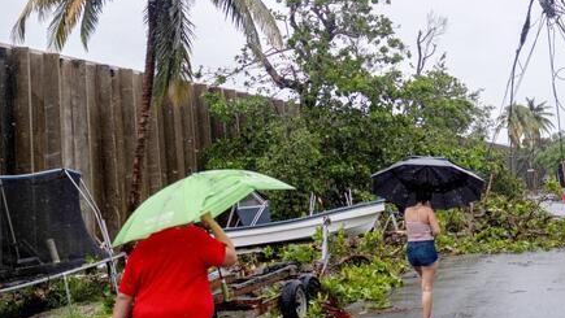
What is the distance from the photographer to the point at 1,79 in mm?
13412

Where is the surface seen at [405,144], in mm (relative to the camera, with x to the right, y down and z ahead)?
(3676, -425, 19291)

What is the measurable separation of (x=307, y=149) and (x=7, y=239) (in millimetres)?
8614

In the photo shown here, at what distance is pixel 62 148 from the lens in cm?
1431

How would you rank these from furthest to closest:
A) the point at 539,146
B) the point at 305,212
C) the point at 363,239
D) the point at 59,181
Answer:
the point at 539,146 → the point at 305,212 → the point at 363,239 → the point at 59,181

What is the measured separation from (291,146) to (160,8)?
5.17 m

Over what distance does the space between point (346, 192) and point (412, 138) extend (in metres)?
2.56

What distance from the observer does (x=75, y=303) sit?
11.7m

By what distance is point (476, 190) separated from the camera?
343 inches

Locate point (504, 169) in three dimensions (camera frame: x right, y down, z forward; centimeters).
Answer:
(887, 42, 2568)

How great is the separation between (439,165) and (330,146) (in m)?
10.7

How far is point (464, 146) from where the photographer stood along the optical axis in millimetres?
24579

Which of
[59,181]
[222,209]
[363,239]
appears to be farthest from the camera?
[363,239]

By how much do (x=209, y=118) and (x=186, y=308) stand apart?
15865 mm

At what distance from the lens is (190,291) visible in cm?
433

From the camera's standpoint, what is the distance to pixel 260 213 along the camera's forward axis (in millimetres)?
15766

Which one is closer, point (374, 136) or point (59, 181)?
point (59, 181)

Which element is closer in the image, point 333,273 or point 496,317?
point 496,317

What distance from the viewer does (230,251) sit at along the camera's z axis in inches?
178

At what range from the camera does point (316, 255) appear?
13.9 metres

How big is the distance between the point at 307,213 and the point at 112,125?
5.88 metres

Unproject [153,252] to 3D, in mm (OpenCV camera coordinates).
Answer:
(-838, 610, 4395)
